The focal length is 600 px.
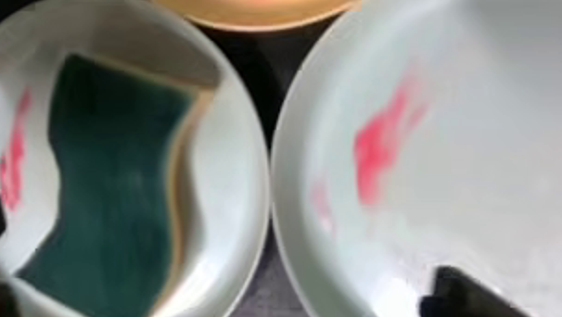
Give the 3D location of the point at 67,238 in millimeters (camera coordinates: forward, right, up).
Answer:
(274, -99, -37)

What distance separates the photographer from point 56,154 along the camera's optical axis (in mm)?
278

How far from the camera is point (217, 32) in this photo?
283mm

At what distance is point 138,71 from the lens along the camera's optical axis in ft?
0.868

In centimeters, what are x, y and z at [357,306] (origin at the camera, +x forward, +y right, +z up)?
(27.2, 3.2, -6.3)

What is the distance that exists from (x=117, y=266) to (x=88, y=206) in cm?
3.0

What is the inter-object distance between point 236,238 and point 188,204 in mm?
28

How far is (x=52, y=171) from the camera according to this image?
0.308 metres

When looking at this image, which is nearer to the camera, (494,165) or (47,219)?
(494,165)

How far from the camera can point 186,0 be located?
0.276 m

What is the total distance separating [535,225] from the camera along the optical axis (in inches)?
9.84

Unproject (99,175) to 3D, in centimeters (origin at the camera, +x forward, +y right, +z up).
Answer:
(26.8, -8.3, -0.8)

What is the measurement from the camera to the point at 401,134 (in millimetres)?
264

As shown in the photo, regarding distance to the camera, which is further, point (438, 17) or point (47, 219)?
point (47, 219)

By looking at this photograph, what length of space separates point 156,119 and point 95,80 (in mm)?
35

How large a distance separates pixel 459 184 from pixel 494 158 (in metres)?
0.017

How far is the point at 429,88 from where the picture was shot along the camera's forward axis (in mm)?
258

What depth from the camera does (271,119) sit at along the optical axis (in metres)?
0.280

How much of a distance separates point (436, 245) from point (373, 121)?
0.188ft

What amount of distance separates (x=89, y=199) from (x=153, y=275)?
0.147 ft
